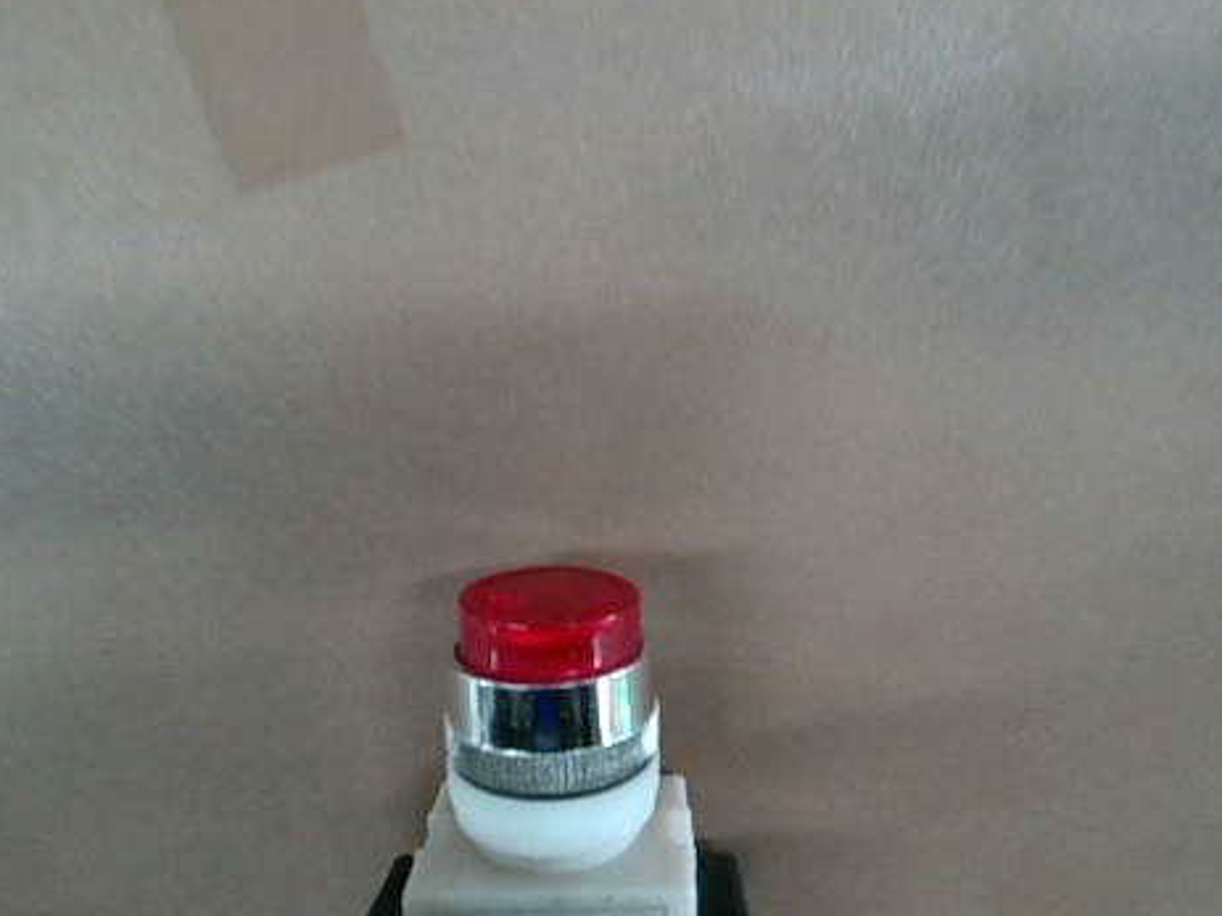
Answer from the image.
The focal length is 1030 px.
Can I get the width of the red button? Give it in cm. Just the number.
2.2
